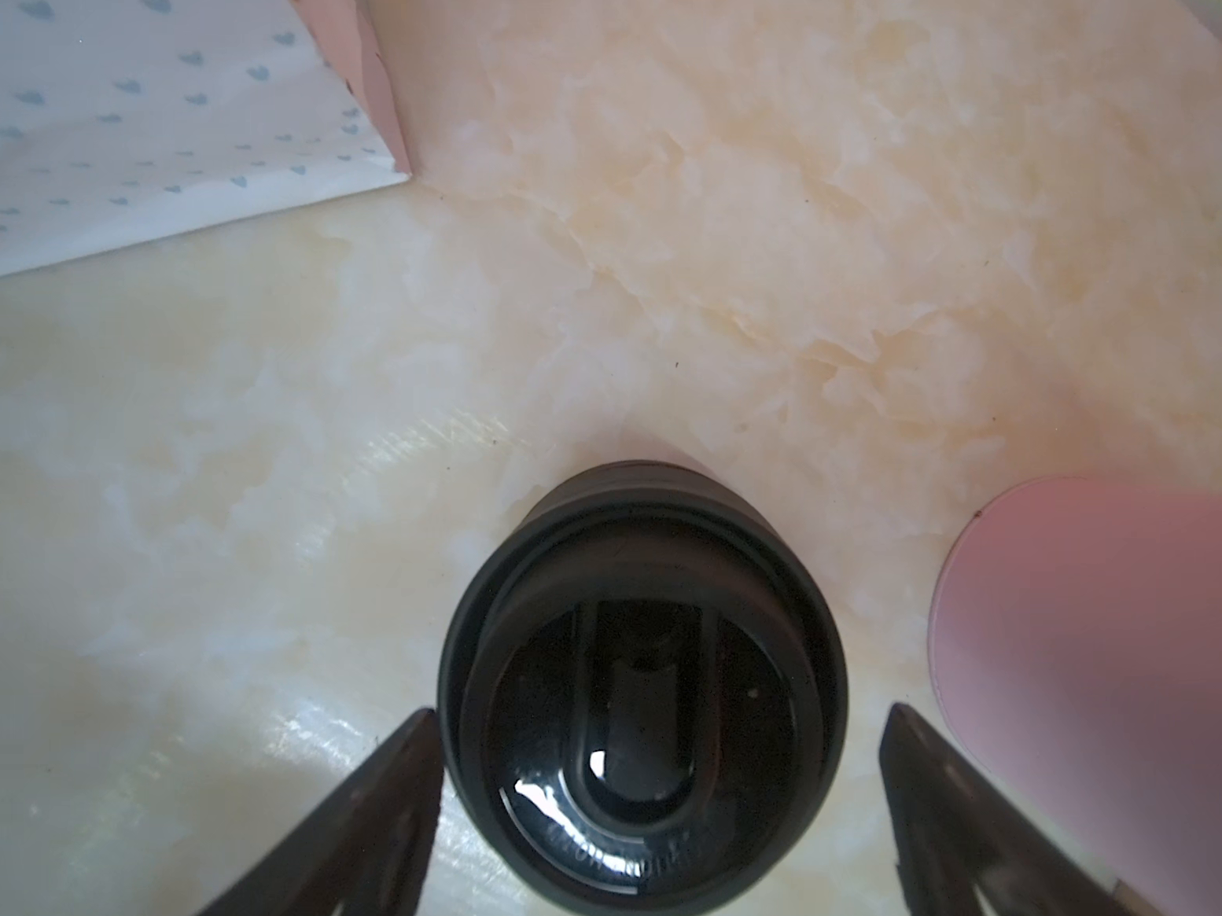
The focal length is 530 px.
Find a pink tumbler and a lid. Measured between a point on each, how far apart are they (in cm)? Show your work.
Pink tumbler: at (1168, 641), depth ≈ 12.2 cm
Lid: at (645, 674), depth ≈ 10.5 cm
Difference in the image plane ≈ 12.1 cm
Depth difference = 12.2 - 10.5 = 1.7 cm
Straight-line distance = √(difference in the image plane² + depth difference²) = √(12.1² + 1.7²) = 12.2 cm
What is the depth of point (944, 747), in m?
0.09
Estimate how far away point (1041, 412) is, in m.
0.20
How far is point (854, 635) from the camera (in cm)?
18.3
